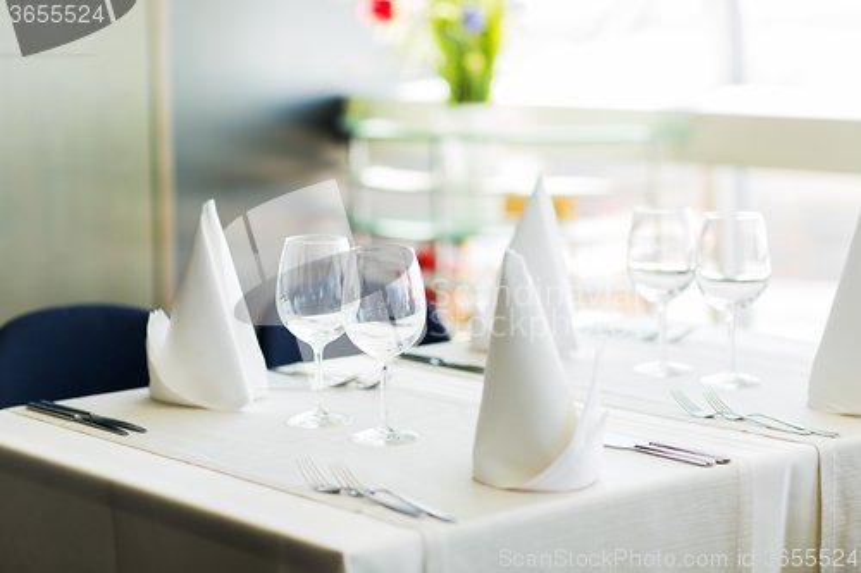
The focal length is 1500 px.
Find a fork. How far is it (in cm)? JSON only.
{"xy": [761, 415], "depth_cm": 160.3}
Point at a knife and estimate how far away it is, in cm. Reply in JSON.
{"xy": [655, 449], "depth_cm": 149.8}
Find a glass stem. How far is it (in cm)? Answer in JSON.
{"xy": [317, 381], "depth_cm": 163.8}
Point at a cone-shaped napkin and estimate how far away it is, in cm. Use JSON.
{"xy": [532, 401], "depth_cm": 141.0}
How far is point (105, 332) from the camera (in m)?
2.146
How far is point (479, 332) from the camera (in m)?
2.026
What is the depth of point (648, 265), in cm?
184.1
